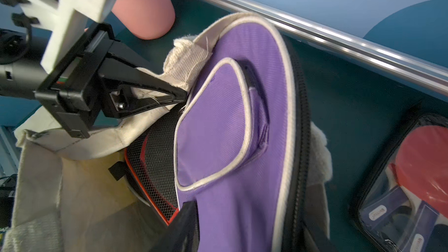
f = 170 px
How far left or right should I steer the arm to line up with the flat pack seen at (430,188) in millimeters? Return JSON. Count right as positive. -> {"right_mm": 337}
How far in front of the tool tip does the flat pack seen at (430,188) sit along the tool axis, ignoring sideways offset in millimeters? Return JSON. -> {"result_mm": 148}
